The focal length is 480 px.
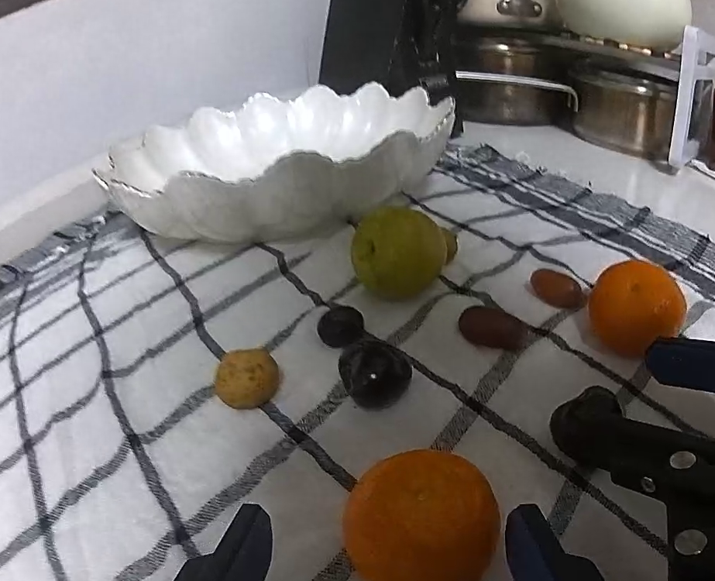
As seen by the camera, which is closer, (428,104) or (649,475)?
(649,475)

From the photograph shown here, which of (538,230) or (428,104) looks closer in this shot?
(538,230)

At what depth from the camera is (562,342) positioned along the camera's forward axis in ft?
0.680

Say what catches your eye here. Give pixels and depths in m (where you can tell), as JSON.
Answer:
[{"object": "checked cloth", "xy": [5, 451], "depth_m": 0.185}, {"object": "white scalloped bowl", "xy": [270, 166]}]

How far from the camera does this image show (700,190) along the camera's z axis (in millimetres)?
393

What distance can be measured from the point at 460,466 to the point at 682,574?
0.066 metres

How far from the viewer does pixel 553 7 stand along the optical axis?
19.15 inches

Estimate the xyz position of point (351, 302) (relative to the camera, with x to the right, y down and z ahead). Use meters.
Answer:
(-0.003, 0.006, 0.249)

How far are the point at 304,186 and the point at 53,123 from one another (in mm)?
326

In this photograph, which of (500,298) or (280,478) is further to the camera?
(500,298)

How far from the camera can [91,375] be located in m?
0.225

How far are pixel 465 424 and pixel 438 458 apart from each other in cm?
5.6

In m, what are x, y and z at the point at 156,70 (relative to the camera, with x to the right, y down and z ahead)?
(-0.216, -0.248, 0.447)

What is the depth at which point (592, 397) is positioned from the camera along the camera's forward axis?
0.491 ft

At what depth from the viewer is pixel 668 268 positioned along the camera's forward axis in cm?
26.0

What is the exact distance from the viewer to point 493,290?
0.810ft

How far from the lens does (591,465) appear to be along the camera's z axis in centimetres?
14.3

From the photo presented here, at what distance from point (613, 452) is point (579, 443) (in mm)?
22
